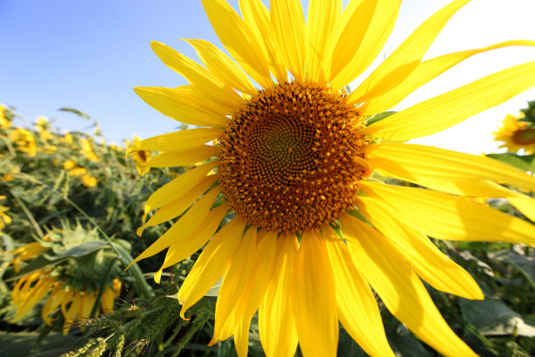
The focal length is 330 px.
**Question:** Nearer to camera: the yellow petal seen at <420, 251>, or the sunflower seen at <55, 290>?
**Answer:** the yellow petal

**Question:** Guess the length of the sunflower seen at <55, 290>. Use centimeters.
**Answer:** 16.6 cm

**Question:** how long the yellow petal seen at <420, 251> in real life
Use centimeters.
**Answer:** 11.1 cm

